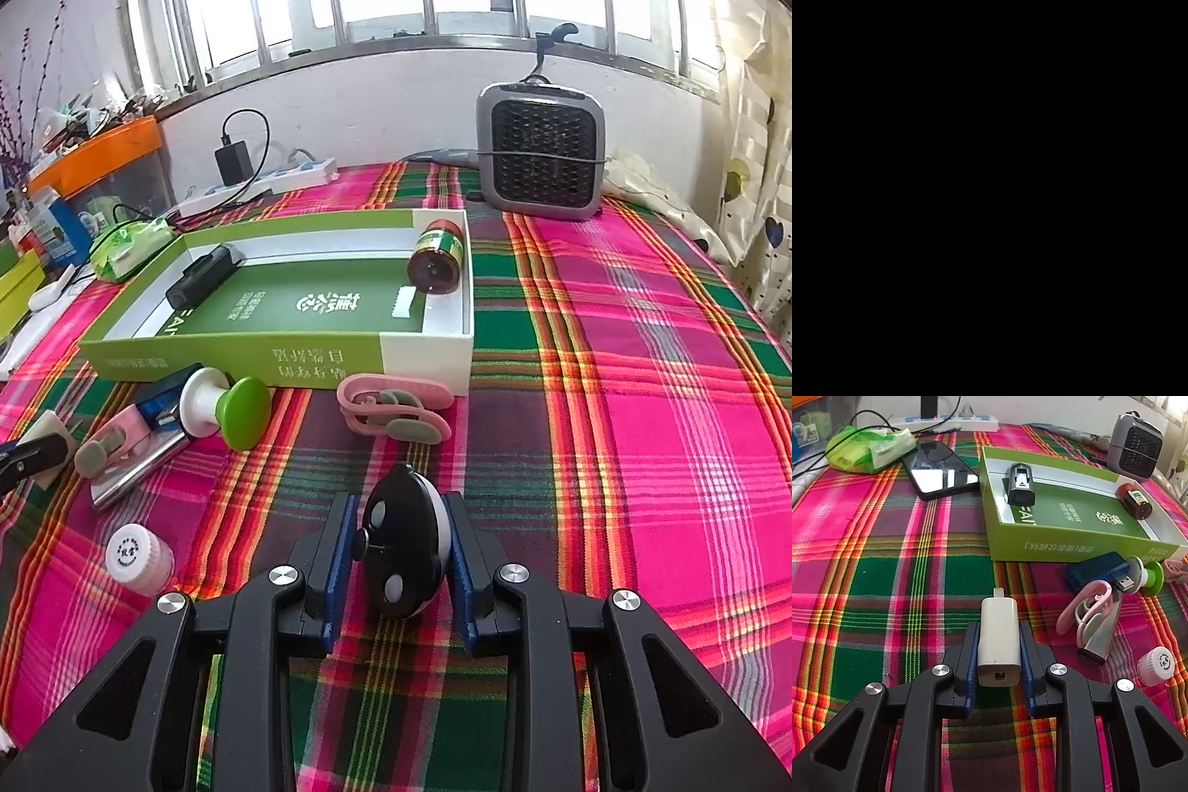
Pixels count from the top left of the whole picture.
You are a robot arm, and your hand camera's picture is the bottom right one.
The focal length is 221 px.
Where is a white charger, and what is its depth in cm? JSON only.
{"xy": [999, 642], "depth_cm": 9.8}
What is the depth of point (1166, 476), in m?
0.540
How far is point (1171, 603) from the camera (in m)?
0.173
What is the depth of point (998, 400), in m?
0.455
